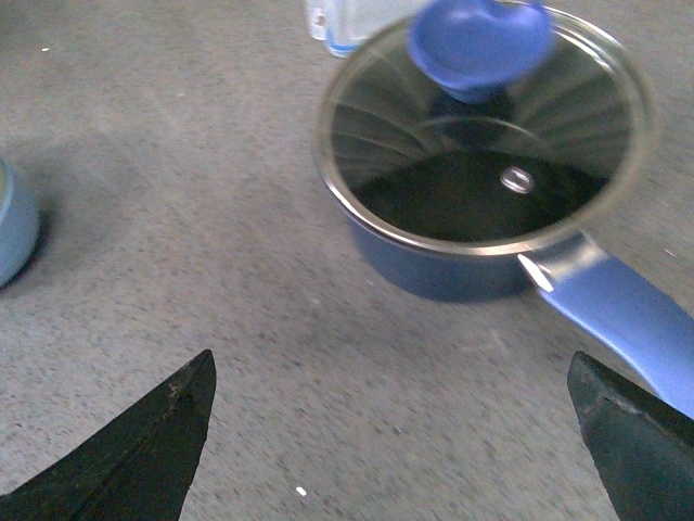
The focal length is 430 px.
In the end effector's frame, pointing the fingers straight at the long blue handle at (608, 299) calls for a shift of 103 millimeters to the right and 34 millimeters down.
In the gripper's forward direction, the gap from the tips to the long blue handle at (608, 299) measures 75 millimeters.
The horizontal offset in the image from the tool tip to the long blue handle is 103 millimeters to the right.
